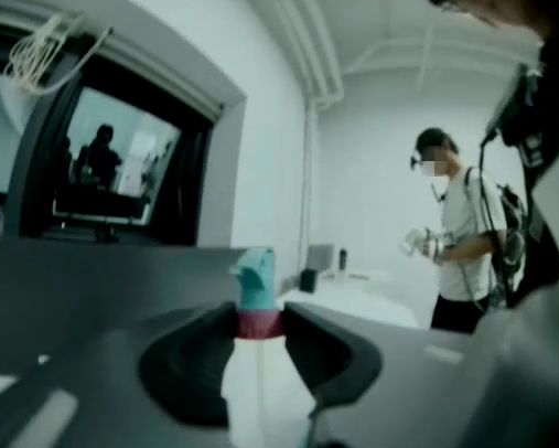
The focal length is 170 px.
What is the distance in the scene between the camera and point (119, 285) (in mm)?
197

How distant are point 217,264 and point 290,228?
1.045 meters

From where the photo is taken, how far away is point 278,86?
108.9cm

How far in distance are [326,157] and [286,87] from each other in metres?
0.988

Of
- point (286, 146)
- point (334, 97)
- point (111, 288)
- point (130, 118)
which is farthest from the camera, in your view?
point (334, 97)

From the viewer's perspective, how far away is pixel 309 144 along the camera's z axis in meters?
1.708

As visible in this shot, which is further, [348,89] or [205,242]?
[348,89]

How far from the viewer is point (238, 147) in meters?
0.734

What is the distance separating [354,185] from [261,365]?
1.934 metres

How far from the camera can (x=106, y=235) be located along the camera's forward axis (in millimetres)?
597

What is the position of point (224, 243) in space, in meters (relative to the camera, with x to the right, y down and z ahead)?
(-0.249, 0.089, 0.722)

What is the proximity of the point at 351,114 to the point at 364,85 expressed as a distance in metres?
0.523

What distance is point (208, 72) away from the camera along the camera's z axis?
0.554 m

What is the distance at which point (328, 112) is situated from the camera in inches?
77.67

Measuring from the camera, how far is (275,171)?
1.081 m

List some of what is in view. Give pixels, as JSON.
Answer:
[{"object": "person", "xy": [466, 236]}]

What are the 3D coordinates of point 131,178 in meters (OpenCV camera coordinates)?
(-0.822, -0.260, 0.699)

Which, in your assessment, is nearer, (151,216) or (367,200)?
(151,216)
